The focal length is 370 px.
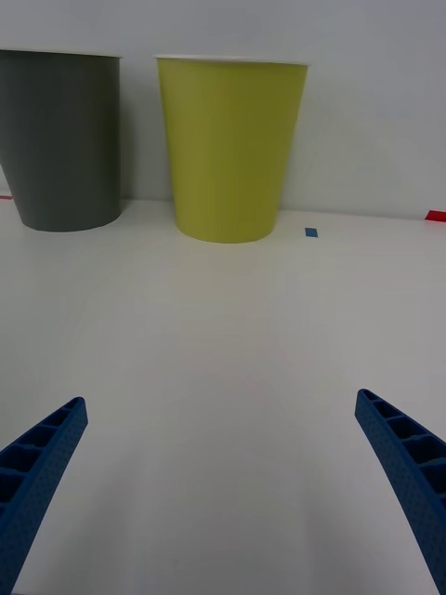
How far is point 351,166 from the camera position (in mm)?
644

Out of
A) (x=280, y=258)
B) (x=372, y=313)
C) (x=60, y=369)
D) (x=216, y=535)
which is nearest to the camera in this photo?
(x=216, y=535)

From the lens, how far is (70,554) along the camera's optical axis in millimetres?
191

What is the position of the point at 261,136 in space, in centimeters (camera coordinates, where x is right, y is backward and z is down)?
(5.1, -46.2, -20.6)

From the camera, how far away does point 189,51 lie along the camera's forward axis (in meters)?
0.56

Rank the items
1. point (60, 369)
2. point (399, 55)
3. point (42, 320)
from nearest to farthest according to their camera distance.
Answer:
point (60, 369) → point (42, 320) → point (399, 55)

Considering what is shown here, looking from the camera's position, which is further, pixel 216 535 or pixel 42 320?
pixel 42 320

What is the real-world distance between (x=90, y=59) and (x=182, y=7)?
0.19 metres

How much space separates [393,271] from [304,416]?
0.981 ft

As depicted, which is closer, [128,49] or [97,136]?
[97,136]

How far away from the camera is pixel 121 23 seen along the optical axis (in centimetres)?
55.0

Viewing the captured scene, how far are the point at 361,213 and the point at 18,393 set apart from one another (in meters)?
0.63

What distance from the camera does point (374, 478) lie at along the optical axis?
0.770 feet

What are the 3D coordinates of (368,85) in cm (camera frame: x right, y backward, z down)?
(23.2, -57.2, -33.7)

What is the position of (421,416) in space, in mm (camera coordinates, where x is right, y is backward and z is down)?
(154, -279, 92)

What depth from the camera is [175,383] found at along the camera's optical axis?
0.30 metres

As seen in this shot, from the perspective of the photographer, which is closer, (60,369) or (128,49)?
(60,369)

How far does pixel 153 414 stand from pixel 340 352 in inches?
7.08

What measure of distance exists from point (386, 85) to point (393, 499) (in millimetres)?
597

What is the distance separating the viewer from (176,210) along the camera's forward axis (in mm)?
573

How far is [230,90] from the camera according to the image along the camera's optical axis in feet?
1.38

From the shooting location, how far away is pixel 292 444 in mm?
254

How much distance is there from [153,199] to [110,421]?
0.53 meters
